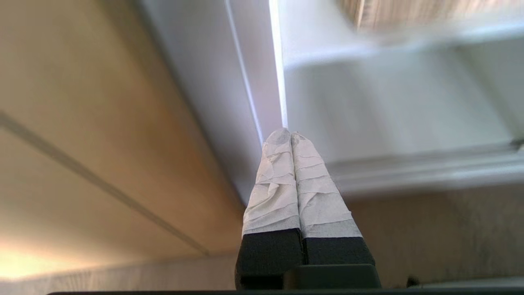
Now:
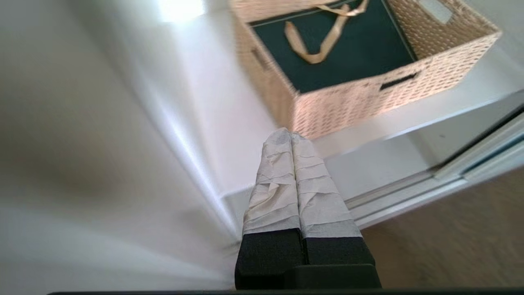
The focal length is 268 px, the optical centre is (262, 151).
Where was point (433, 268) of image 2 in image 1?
[499, 246]
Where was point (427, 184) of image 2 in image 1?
[503, 155]
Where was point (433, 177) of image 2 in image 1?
[513, 150]
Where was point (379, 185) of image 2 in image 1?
[445, 148]
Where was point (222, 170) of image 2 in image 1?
[286, 45]
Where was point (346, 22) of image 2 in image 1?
out of view
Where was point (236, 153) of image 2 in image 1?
[301, 35]
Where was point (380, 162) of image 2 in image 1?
[450, 126]
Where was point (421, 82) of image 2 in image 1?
out of view
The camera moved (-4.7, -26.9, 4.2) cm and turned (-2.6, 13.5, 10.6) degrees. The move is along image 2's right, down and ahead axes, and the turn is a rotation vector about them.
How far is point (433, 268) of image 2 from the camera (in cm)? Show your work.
In image 1: (499, 246)
Lens distortion: small
Corrected for the turn = (499, 246) rotated by (2.6, -13.5, -10.6) degrees = (412, 187)
Shift in y = 187 - 268 = -81 px
Pixels from centre = 187 - 151 = 36 px
Depth = (focal length * move down - pixels from centre * move ahead) / shift = (268 * (-26.9) - 36 * 4.2) / (-81) = (-7209.2 - 151.2) / (-81) = -7360.4 / (-81) = 90.9 cm
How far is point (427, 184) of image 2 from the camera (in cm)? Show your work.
In image 1: (503, 155)
Lens distortion: small
Corrected for the turn = (503, 155) rotated by (2.6, -13.5, -10.6) degrees = (404, 111)
Shift in y = 111 - 184 = -73 px
Pixels from centre = 111 - 151 = -40 px
Depth = (focal length * move down - pixels from centre * move ahead) / shift = (268 * (-26.9) - (-40) * 4.2) / (-73) = (-7209.2 - (-168)) / (-73) = -7041.2 / (-73) = 96.5 cm
